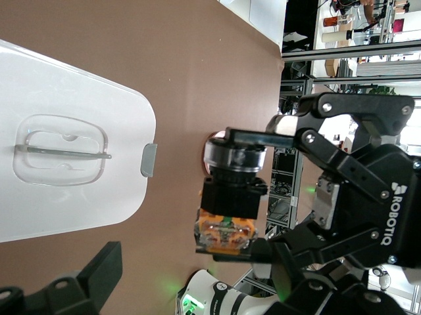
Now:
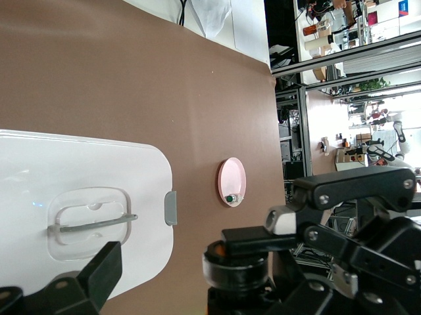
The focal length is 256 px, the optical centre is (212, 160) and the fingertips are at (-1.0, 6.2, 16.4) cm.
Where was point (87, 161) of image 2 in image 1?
[67, 89]
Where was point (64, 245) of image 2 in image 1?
[31, 168]
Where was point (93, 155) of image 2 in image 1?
[74, 85]
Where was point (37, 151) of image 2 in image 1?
[14, 65]
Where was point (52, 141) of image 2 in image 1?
[32, 59]
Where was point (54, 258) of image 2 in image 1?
[19, 177]
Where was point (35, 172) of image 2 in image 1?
[9, 86]
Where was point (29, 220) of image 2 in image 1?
out of view
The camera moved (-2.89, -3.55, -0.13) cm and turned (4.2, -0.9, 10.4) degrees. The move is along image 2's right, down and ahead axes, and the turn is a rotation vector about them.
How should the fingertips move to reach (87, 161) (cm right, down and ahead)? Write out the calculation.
Match in image 1: (67, 89)
Lens distortion: small
Without the rotation = (67, 89) rotated by (-4.2, 0.9, -10.4) degrees = (66, 135)
Disparity in y = 135 - 161 = -26 px
Pixels from centre = 135 - 160 = -25 px
Depth = (focal length * move down - pixels from centre * move ahead) / disparity = (256 * (-3.55) - (-25) * (-0.13)) / (-26) = (-908.8 - 3.25) / (-26) = -912.05 / (-26) = 35.1 cm
Right of the camera: about -17.4 cm
Down from the camera: about 0.1 cm
From the fingertips = (right, down, depth) - fingertips = (-17.4, 0.1, 35.1) - (-1.0, 6.2, 16.4) = (-16.4, -6.1, 18.7) cm
Between the fingers? no
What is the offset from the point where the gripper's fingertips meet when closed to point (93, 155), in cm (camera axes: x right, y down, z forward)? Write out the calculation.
Match in image 1: (74, 85)
Lens distortion: small
Without the rotation = (74, 85) rotated by (-4.2, 0.9, -10.4) degrees = (72, 130)
Disparity in y = 130 - 155 = -25 px
Pixels from centre = 130 - 160 = -30 px
Depth = (focal length * move down - pixels from centre * move ahead) / disparity = (256 * (-3.55) - (-30) * (-0.13)) / (-25) = (-908.8 - 3.9) / (-25) = -912.7 / (-25) = 36.5 cm
Right of the camera: about -17.2 cm
Down from the camera: about -0.7 cm
From the fingertips = (right, down, depth) - fingertips = (-17.2, -0.7, 36.5) - (-1.0, 6.2, 16.4) = (-16.2, -6.9, 20.1) cm
Between the fingers? no
